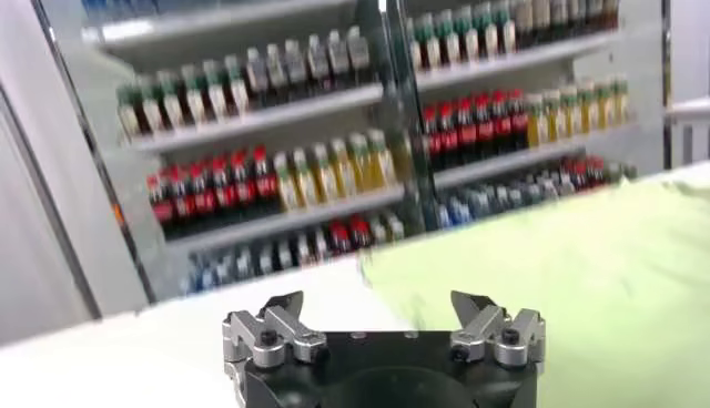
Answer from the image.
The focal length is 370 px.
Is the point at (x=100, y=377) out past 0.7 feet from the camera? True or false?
True.
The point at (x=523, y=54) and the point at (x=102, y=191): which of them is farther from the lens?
The point at (x=102, y=191).
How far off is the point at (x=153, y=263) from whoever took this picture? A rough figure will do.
Around 4 feet.
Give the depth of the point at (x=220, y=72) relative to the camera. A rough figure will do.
Around 4 feet.
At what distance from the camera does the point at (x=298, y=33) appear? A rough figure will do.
Around 4 feet.
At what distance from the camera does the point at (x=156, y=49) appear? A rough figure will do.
Around 4 feet.
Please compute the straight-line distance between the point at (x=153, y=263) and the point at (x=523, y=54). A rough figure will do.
Around 5 feet.
